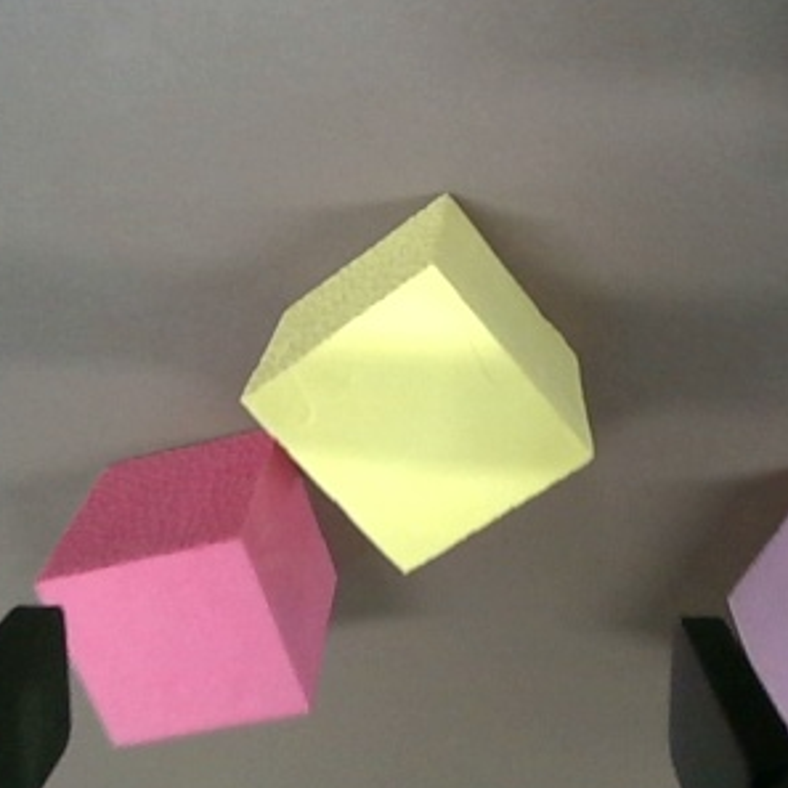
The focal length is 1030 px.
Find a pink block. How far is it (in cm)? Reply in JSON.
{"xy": [189, 574], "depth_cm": 27.1}
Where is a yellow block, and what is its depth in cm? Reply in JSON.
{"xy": [417, 386], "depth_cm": 24.7}
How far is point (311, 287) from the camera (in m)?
0.304
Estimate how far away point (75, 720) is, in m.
0.368
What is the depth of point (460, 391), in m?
0.247
